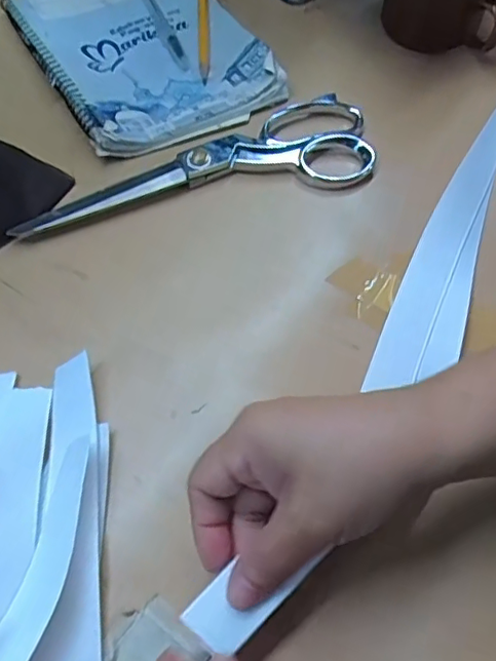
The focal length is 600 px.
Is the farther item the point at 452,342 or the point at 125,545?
the point at 452,342

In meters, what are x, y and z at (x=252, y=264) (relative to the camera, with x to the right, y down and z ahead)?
(0.002, -0.040, 0.362)

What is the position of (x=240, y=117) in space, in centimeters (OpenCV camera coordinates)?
(-0.5, -15.0, 42.3)

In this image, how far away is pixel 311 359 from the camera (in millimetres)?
337

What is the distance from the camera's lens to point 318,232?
0.381 meters

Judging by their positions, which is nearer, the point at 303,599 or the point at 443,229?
the point at 303,599

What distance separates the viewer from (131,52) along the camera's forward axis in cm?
45.3

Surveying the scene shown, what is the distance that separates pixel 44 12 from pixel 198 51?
0.128 metres

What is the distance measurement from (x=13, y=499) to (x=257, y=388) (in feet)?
0.438

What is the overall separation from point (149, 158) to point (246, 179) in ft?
0.221

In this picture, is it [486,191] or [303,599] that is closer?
[303,599]

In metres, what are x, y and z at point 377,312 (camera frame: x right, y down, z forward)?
(0.075, -0.010, 0.348)

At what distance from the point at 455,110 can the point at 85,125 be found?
275 millimetres

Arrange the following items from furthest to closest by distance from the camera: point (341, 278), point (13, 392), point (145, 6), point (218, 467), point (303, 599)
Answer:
point (145, 6) > point (341, 278) > point (13, 392) > point (303, 599) > point (218, 467)

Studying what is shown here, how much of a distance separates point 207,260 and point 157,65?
0.587 feet

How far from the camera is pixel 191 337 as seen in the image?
0.338m

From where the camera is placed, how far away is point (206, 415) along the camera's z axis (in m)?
0.314

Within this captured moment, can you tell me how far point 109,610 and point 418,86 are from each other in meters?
0.416

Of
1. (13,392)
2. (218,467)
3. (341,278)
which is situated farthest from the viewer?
(341,278)

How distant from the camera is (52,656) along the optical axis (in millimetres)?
248

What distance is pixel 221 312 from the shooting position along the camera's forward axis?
34.5cm

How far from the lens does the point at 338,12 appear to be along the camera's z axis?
0.492 meters

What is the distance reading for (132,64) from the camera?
0.444 m
